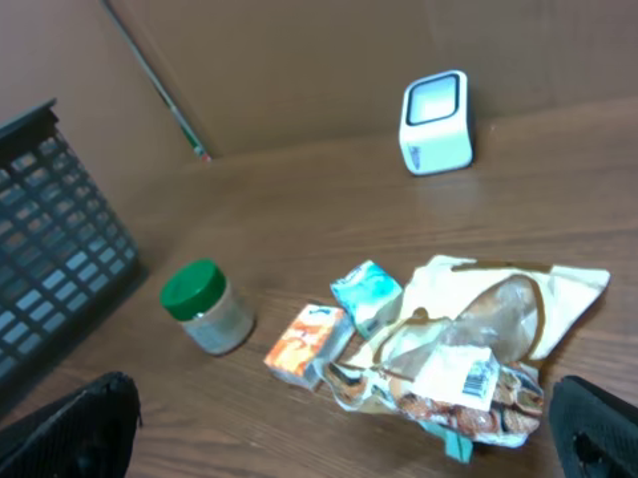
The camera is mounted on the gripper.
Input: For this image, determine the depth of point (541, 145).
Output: roughly 51.0 centimeters
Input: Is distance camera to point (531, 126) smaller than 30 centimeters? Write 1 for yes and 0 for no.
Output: 0
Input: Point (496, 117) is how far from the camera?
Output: roughly 61.6 centimeters
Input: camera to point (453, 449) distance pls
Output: roughly 25.6 centimeters
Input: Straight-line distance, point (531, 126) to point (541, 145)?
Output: roughly 5.6 centimeters
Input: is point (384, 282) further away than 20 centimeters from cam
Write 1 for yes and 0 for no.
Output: 1
